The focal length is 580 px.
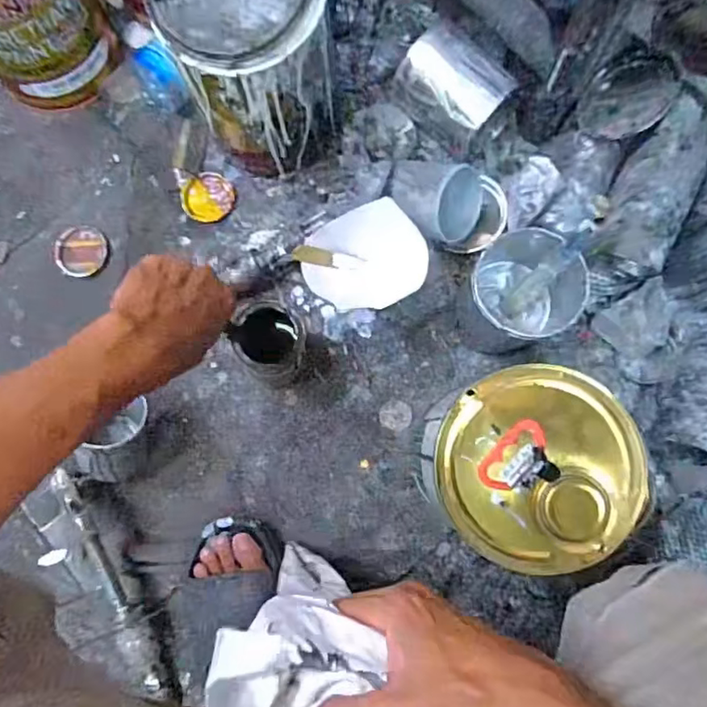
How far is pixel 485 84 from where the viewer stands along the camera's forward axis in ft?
2.057

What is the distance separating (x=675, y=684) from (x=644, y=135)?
0.483 metres

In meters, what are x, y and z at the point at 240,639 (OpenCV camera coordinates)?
(-0.067, 0.170, 0.336)

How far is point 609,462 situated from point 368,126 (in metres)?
0.481

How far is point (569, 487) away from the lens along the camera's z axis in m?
0.461

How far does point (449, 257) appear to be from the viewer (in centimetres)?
68.4

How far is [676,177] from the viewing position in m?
0.560

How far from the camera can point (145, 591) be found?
62.9 centimetres

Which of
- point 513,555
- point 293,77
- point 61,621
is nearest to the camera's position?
point 513,555

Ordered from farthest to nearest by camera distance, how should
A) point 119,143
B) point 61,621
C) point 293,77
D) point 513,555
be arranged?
point 119,143
point 61,621
point 293,77
point 513,555

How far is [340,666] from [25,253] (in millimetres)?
628

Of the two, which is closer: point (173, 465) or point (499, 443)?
point (499, 443)

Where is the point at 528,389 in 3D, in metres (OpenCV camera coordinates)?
(0.140, 0.029, 0.473)

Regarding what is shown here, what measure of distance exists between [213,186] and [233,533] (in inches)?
16.46

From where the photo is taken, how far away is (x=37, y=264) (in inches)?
27.76

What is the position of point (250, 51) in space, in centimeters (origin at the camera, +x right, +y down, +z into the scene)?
(-9.2, -26.8, 52.1)

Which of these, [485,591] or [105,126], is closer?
[485,591]

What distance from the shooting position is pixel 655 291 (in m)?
0.669

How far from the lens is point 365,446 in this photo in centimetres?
66.4

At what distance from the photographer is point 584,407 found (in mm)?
470

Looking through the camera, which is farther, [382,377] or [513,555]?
[382,377]

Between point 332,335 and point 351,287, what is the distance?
97mm
